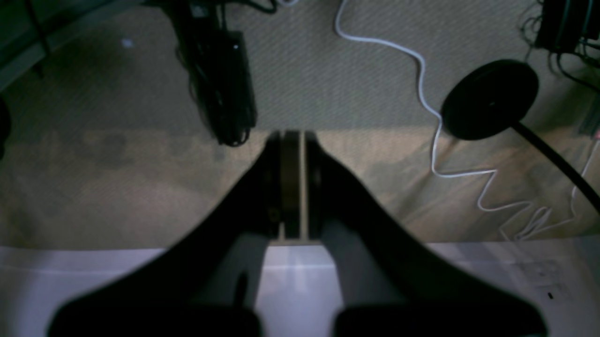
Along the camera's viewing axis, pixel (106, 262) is 39.1 inches out.
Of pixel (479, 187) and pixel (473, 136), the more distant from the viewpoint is pixel (479, 187).
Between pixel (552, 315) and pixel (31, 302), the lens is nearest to pixel (31, 302).
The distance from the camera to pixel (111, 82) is 22.9 inches.
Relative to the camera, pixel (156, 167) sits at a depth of 29.7 inches.
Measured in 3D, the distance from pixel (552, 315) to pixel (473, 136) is 36.0 inches.
